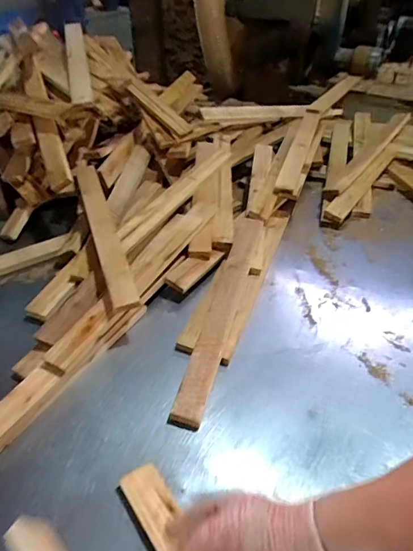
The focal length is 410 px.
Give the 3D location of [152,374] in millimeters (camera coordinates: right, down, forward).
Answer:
(-97, 177, 741)

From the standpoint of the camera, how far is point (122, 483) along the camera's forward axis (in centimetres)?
56.7

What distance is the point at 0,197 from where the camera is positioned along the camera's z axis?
1.183m

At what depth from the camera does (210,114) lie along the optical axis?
1.413m

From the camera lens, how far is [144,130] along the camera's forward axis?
1308 mm

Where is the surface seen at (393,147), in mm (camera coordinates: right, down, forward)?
(602, -409, 1327)

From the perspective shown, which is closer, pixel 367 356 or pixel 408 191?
pixel 367 356

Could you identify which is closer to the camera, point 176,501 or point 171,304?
point 176,501

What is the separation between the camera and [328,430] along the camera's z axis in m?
0.645

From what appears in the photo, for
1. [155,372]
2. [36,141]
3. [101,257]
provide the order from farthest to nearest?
[36,141] > [101,257] > [155,372]

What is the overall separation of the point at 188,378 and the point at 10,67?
112.8 centimetres

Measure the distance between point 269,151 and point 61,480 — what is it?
40.66 inches

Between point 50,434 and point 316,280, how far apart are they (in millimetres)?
616

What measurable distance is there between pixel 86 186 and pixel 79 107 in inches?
8.61

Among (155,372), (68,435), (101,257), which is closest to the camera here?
(68,435)

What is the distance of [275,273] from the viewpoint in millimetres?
937

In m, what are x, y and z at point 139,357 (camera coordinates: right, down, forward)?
(-0.124, 0.151, 0.766)

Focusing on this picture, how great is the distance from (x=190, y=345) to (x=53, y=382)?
9.45 inches

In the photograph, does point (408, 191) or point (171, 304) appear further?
point (408, 191)

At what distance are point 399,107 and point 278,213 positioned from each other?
95.8cm

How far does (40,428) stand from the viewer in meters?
0.653

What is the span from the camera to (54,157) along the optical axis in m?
0.965

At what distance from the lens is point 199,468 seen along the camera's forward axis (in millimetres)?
608
